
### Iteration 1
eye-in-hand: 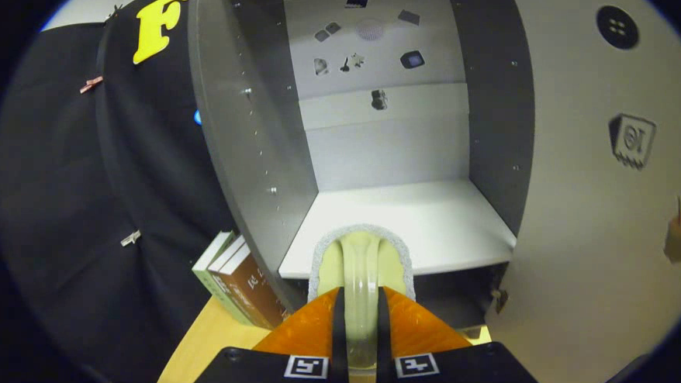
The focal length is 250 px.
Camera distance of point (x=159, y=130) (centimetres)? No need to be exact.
52 centimetres
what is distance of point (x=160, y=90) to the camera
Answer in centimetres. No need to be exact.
48 centimetres
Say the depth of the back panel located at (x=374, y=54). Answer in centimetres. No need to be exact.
45 centimetres
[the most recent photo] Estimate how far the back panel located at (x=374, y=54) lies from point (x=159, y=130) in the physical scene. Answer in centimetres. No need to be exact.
57 centimetres

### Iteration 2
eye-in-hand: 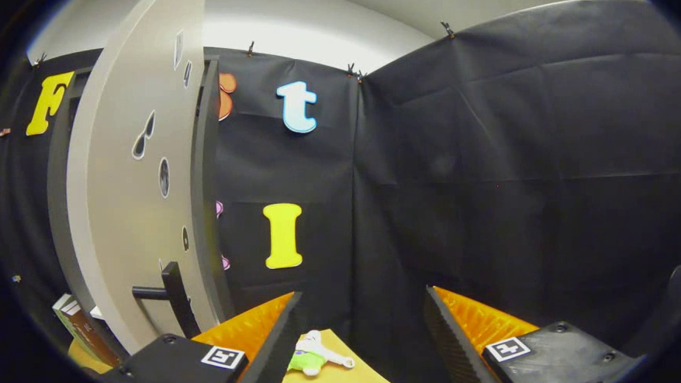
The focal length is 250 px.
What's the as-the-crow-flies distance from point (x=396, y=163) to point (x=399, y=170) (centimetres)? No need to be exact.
4 centimetres
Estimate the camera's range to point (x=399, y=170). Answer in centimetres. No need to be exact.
112 centimetres
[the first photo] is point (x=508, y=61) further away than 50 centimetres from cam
nope
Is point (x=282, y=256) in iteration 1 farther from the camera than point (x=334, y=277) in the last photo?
nope
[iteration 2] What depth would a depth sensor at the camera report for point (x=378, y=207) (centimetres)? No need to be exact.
125 centimetres
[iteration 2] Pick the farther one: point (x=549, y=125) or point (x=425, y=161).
point (x=425, y=161)
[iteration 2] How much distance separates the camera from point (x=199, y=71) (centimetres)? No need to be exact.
41 centimetres
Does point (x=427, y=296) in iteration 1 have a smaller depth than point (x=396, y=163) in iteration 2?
yep
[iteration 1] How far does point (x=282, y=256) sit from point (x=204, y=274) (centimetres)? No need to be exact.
22 centimetres
